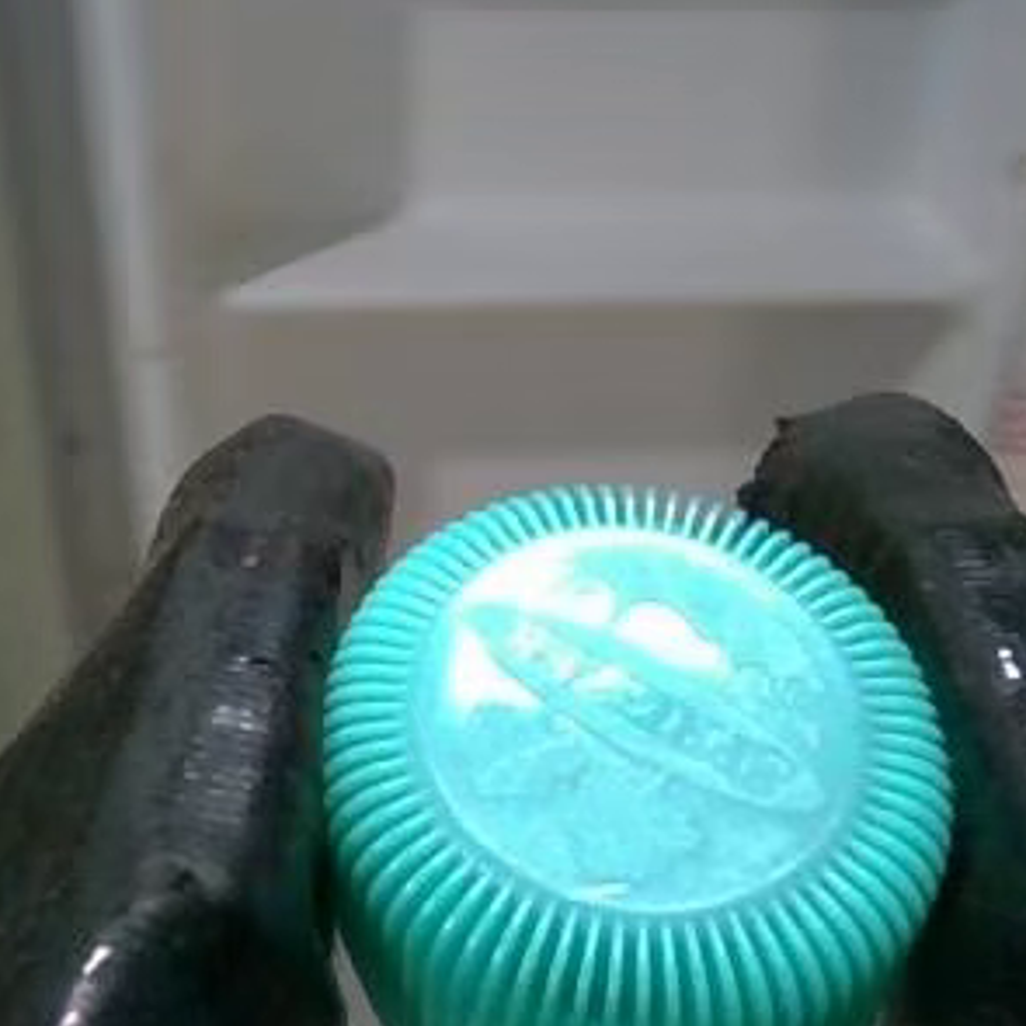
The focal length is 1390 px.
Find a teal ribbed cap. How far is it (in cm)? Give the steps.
Location: (634, 766)
Endpoints: (332, 832), (947, 832)
Size in the image = 947 - 332 = 615 px
Actual size ≈ 3.0 cm
Depth = focal length × actual size / size in the image = 1390 × 3.0 / 615 = 6.8 cm
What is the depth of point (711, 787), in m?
0.066
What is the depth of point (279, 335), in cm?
56.3
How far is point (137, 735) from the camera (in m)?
0.063
